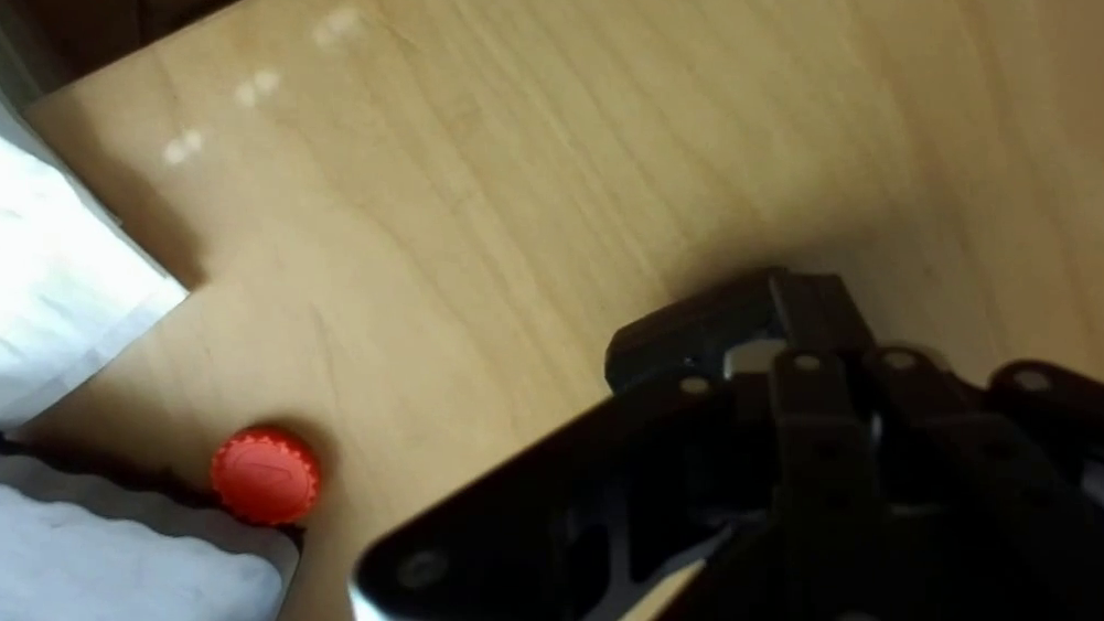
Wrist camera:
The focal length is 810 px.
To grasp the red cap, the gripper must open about 1.3 in.
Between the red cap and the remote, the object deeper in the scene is the red cap.
